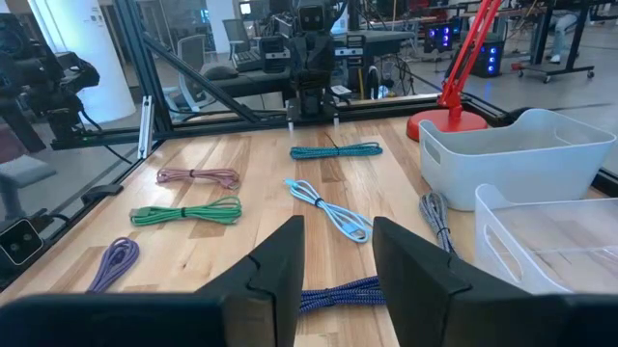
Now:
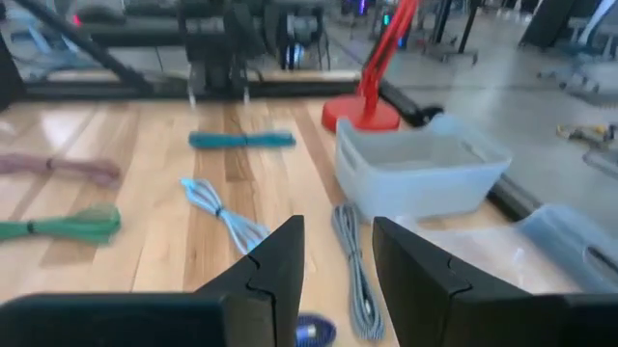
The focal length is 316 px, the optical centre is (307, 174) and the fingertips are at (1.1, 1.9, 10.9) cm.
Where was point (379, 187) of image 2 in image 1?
[463, 169]
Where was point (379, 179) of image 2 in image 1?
[461, 161]
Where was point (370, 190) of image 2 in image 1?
[455, 175]
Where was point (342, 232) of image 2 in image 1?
[429, 215]
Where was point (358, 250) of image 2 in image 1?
[446, 228]
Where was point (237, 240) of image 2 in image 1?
[334, 221]
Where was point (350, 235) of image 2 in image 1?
[437, 217]
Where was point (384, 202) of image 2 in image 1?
[470, 184]
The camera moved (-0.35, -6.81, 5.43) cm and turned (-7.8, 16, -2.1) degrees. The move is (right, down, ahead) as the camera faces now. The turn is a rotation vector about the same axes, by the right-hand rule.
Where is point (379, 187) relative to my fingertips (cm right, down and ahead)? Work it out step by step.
Match in image 1: (463, 169)
Lens distortion: small
With the camera's turn undone = (463, 169) rotated by (7.8, -16, 2.1) degrees = (366, 132)
Shift in y = 132 - 187 = -55 px
Pixels from centre = 132 - 174 = -42 px
Depth = (focal length * move down - pixels from centre * move ahead) / shift = (316 * (-6.81) - (-42) * 5.43) / (-55) = (-2151.96 - (-228.06)) / (-55) = -1923.9 / (-55) = 35.0 cm
Right of the camera: about 8.1 cm
Down from the camera: about 1.4 cm
Offset = (right, down, depth) - fingertips = (8.1, 1.4, 35.0) - (1.1, 1.9, 10.9) = (7.0, -0.5, 24.1) cm
Between the fingers? no
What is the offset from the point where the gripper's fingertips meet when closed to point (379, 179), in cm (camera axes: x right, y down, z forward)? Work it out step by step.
Match in image 1: (461, 161)
Lens distortion: small
With the camera's turn undone = (461, 161) rotated by (7.8, -16, 2.1) degrees = (365, 124)
Shift in y = 124 - 179 = -55 px
Pixels from centre = 124 - 174 = -50 px
Depth = (focal length * move down - pixels from centre * move ahead) / shift = (316 * (-6.81) - (-50) * 5.43) / (-55) = (-2151.96 - (-271.5)) / (-55) = -1880.46 / (-55) = 34.2 cm
Right of the camera = (x - centre x) * depth / focal length = (379 - 307) * 34.2 / 316 = 7.8 cm
Down from the camera = (y - centre y) * depth / focal length = (179 - 174) * 34.2 / 316 = 0.5 cm
Offset = (right, down, depth) - fingertips = (7.8, 0.5, 34.2) - (1.1, 1.9, 10.9) = (6.7, -1.4, 23.3) cm
Between the fingers? no
